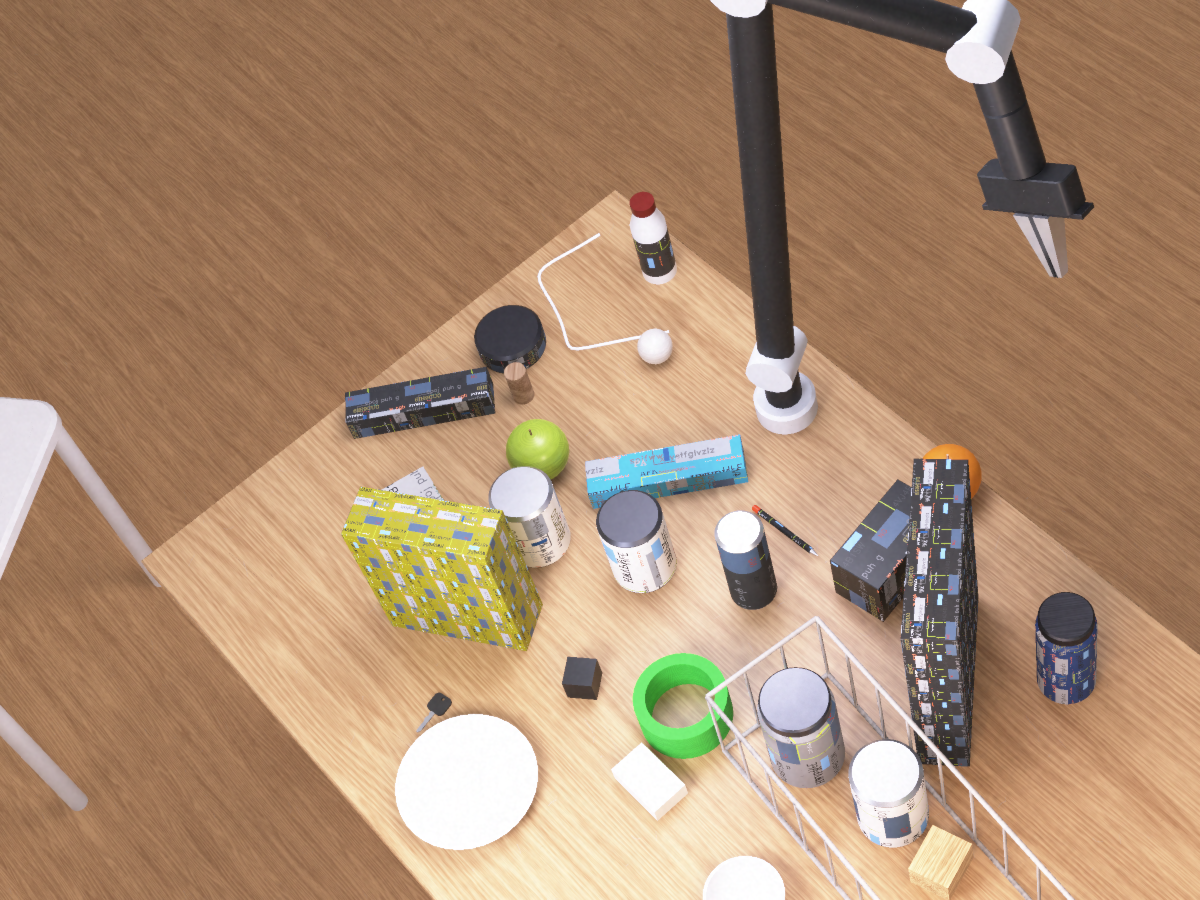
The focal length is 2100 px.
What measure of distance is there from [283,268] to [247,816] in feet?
3.33

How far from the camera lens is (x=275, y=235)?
3646 millimetres

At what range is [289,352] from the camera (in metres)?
3.50

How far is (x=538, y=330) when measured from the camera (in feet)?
8.39

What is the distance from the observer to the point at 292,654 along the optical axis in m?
2.41

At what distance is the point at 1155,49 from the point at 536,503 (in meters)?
1.71

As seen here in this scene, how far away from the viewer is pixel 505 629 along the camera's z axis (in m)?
2.32

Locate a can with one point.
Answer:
(510,337)

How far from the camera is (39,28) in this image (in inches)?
159.60

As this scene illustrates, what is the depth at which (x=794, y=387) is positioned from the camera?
7.884 ft

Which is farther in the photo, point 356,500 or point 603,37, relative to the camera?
point 603,37

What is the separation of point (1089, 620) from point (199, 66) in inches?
93.42

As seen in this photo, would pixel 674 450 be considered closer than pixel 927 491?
No

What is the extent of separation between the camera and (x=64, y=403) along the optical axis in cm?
352.7

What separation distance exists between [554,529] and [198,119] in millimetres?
1763

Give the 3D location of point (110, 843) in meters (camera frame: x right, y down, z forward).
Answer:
(-0.713, 0.573, 3.055)

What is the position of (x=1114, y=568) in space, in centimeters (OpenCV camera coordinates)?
(73.5, 16.9, 299.7)

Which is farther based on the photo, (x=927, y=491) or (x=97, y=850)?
(x=97, y=850)
